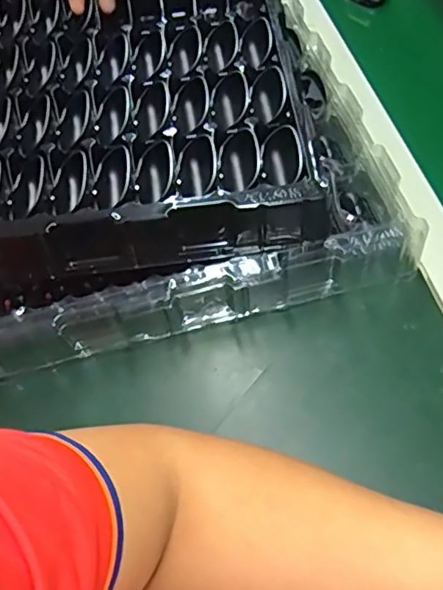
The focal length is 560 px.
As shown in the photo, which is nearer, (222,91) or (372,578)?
(372,578)

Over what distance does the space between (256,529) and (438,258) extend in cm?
26.6

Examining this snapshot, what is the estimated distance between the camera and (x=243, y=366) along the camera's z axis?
41.3 centimetres

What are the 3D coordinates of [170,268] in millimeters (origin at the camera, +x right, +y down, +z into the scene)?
(-37, -19, 401)

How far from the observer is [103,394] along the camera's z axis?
42.0 cm

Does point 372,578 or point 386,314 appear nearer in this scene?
point 372,578

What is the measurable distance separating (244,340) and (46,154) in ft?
0.670

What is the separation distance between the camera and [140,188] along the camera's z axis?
42.0cm

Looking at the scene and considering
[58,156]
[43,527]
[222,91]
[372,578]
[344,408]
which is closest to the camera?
[43,527]

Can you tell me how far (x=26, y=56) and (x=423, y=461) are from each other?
464 mm

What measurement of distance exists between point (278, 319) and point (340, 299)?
1.98 inches

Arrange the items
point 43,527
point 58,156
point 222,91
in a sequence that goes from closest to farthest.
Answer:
point 43,527, point 58,156, point 222,91

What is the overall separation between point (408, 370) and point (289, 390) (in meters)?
0.086

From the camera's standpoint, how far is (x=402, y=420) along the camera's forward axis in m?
0.379

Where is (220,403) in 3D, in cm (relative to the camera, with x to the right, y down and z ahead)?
(-0.1, 7.8, 39.7)

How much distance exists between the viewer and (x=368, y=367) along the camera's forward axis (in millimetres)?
403

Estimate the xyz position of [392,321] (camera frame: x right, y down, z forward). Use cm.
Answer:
(12.8, 2.0, 42.0)

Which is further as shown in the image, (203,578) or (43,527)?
(203,578)

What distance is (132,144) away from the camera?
0.430m

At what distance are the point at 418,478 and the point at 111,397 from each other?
222 millimetres

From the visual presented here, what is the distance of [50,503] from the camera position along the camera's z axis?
20.9 centimetres

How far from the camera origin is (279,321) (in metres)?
0.431

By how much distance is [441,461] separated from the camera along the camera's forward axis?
36.0 centimetres
